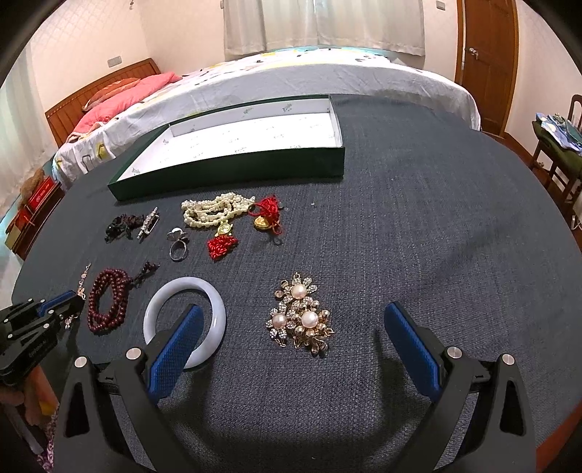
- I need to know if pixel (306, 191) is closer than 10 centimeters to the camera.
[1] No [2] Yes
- 1
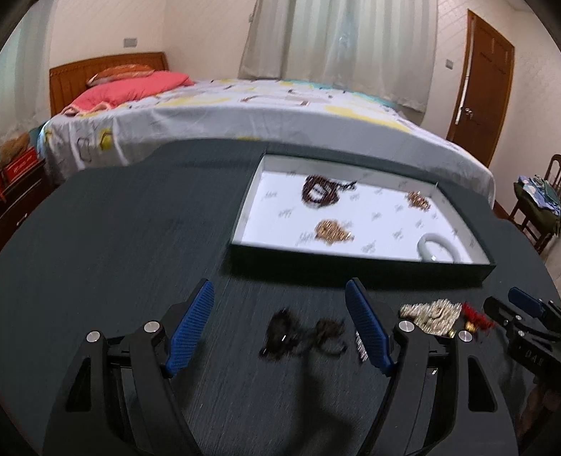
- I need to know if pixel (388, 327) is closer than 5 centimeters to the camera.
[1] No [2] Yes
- 1
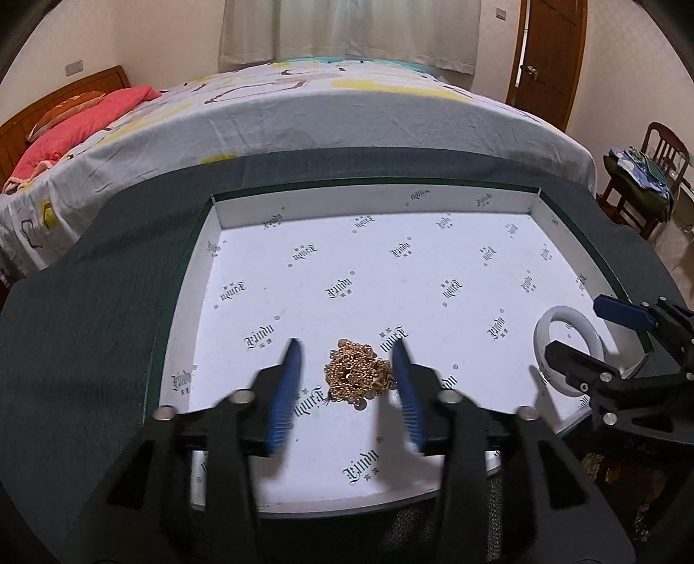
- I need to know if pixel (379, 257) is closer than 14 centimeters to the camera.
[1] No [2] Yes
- 1
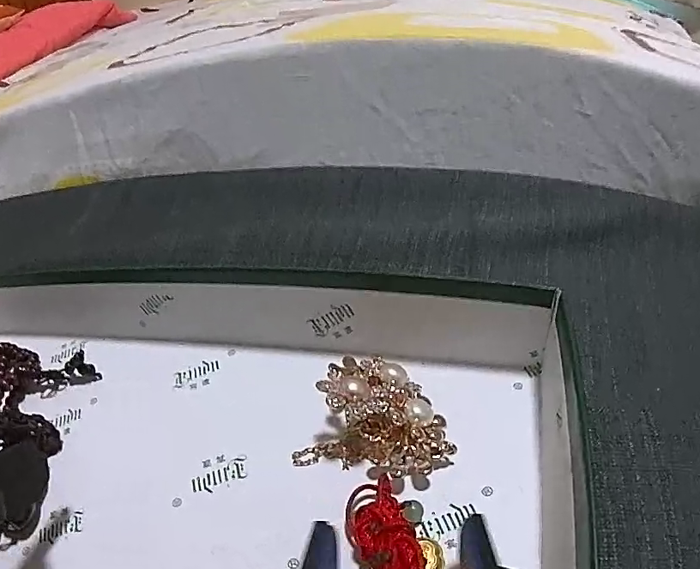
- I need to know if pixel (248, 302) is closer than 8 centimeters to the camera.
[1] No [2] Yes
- 1
